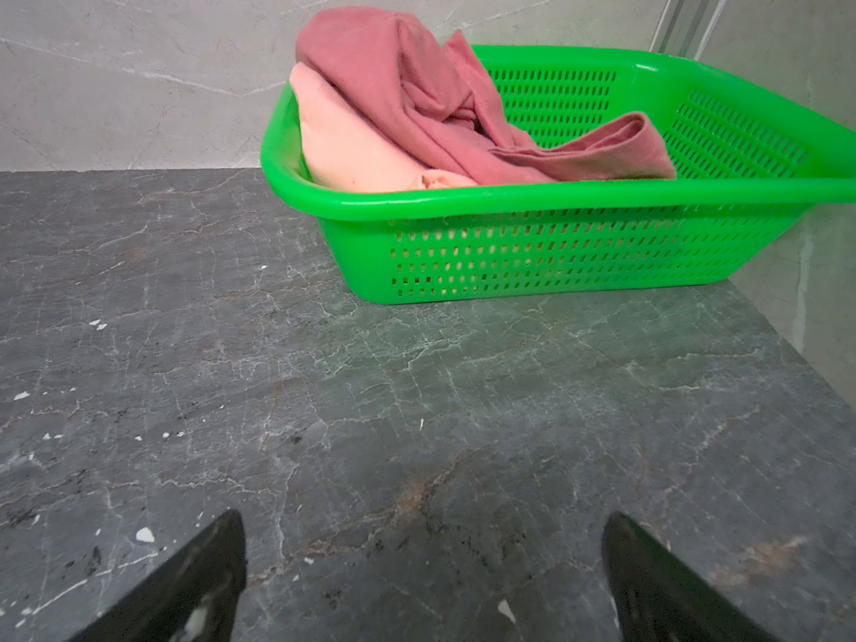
Of the two candidates, the green basket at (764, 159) and the pink cloth at (425, 92), the one nearest the TCP is the pink cloth.
